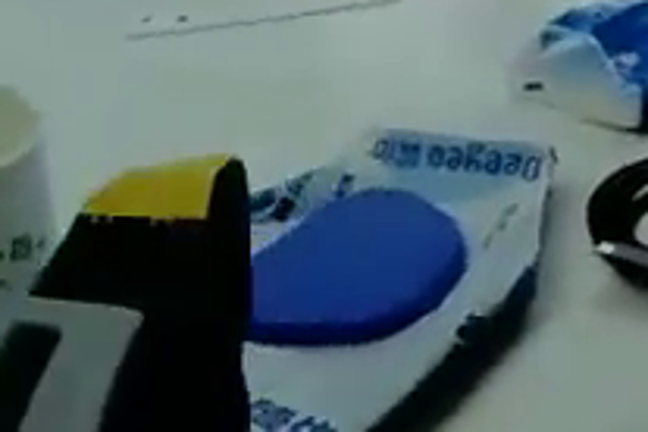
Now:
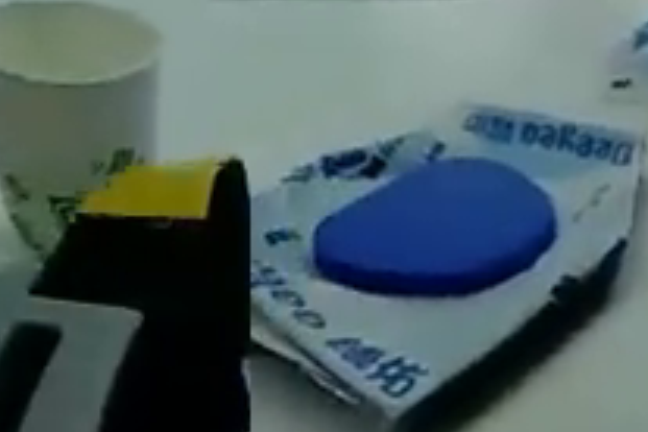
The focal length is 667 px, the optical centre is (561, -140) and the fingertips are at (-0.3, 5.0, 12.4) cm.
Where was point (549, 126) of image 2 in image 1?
[455, 147]
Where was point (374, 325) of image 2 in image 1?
[285, 383]
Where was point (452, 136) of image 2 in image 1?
[360, 166]
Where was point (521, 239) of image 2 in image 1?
[428, 274]
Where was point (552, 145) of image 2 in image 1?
[459, 166]
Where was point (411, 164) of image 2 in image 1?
[320, 201]
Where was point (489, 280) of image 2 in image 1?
[397, 323]
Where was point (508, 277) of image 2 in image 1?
[416, 318]
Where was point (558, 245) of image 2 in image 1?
[467, 278]
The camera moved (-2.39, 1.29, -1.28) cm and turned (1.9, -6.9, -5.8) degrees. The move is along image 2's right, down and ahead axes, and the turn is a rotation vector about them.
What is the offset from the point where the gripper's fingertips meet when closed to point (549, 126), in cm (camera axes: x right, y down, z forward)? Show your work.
Same point in image 1: (455, 147)
Lens distortion: too large to triangulate
Depth ≈ 31.6 cm
Right of the camera ≈ -0.6 cm
Down from the camera ≈ 13.4 cm
Offset = (right, down, depth) − fingertips = (-0.6, 13.4, 31.6) − (-0.3, 5.0, 12.4) = (-0.3, 8.4, 19.2) cm
Between the fingers? no
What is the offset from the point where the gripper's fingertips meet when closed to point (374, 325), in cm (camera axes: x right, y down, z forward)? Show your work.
Same point in image 1: (285, 383)
Lens distortion: too large to triangulate
Depth ≈ 15.5 cm
Right of the camera ≈ -5.5 cm
Down from the camera ≈ 13.6 cm
Offset = (right, down, depth) − fingertips = (-5.5, 13.6, 15.5) − (-0.3, 5.0, 12.4) = (-5.2, 8.6, 3.1) cm
Between the fingers? no
